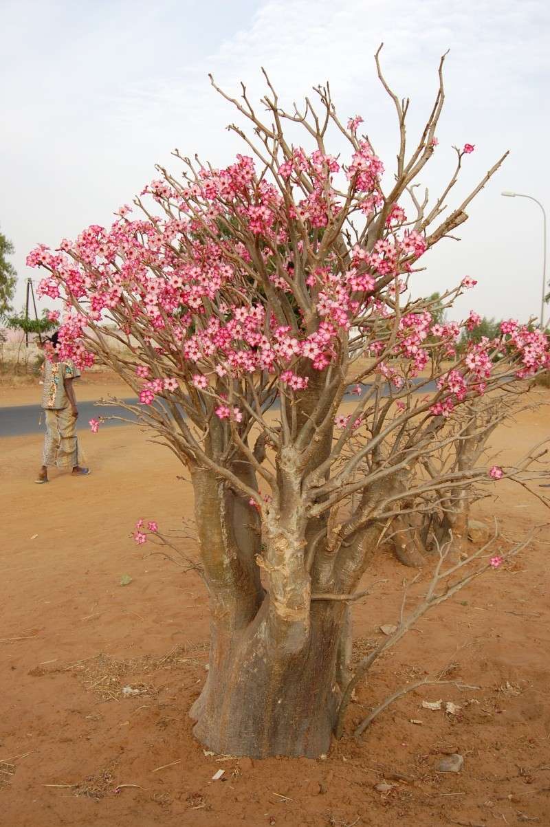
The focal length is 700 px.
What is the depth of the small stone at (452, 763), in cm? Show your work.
Opposite edges: (437, 764), (463, 764)
Actual size ≈ 13.5 cm
Size in the image = 463 − 437 = 26 px
Depth = focal length × actual size / size in the image = 700 × 13.5 / 26 = 363.5 cm
